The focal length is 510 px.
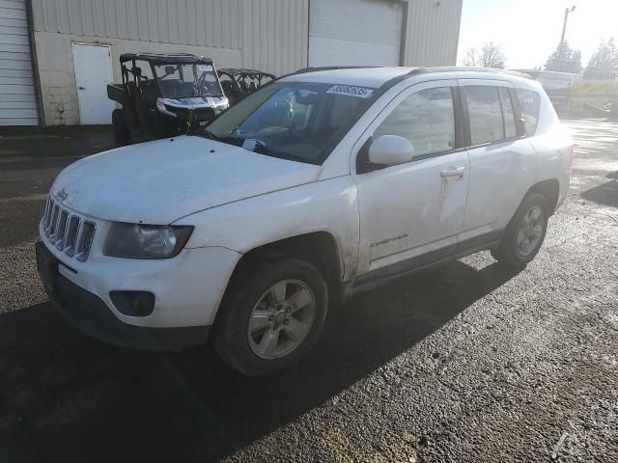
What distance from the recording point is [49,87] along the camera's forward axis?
1527cm

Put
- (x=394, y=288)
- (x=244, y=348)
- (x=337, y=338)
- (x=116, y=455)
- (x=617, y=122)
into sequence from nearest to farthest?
(x=116, y=455) → (x=244, y=348) → (x=337, y=338) → (x=394, y=288) → (x=617, y=122)

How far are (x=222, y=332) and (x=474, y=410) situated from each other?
148 centimetres

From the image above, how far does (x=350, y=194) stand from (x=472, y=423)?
4.84 ft

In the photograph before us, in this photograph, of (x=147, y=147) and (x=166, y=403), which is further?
(x=147, y=147)

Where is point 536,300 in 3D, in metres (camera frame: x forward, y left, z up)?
(4.30, -1.93, -0.59)

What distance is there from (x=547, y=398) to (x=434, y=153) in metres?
1.80

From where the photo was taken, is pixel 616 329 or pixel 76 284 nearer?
pixel 76 284

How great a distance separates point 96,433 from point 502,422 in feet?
7.03

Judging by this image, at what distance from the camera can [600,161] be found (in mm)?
12500

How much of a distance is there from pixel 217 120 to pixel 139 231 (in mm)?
1964

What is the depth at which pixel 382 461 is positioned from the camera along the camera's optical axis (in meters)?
2.45

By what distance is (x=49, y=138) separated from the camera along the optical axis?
1440 centimetres

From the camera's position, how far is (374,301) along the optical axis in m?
4.20

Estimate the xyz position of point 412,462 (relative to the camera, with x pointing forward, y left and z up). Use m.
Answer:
(2.45, -0.50, -1.12)

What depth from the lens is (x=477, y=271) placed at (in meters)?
4.91

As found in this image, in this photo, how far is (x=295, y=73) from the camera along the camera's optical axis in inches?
177

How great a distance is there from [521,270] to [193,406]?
3523 millimetres

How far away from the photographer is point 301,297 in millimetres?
3121

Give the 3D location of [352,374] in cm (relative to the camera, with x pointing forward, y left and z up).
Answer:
(315, -27, -89)

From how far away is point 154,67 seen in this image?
1133 centimetres

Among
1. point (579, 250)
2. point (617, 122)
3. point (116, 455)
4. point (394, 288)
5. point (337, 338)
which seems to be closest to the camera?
point (116, 455)

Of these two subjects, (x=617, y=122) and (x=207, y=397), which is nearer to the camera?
(x=207, y=397)
